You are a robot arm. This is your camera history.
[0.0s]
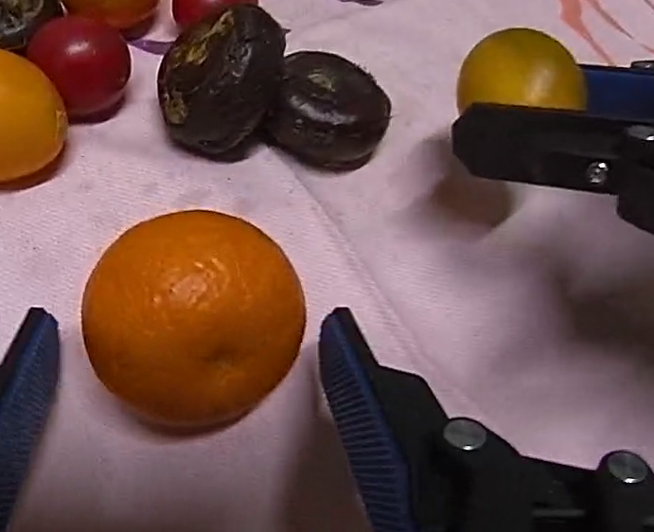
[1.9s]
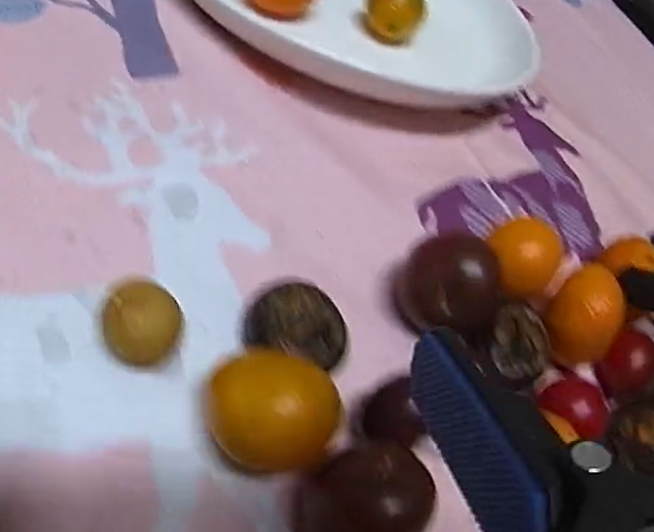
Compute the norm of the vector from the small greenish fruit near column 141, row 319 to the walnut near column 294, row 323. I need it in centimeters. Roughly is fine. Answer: about 5 cm
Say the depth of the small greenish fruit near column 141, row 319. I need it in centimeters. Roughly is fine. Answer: about 17 cm
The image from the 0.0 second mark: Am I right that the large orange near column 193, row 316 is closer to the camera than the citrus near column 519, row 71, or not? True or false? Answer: true
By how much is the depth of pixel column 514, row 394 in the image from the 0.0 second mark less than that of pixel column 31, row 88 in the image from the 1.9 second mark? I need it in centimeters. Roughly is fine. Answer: 7 cm
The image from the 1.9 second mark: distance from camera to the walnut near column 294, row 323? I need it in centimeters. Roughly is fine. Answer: about 19 cm
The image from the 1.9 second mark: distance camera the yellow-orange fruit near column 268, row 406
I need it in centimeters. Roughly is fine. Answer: about 15 cm
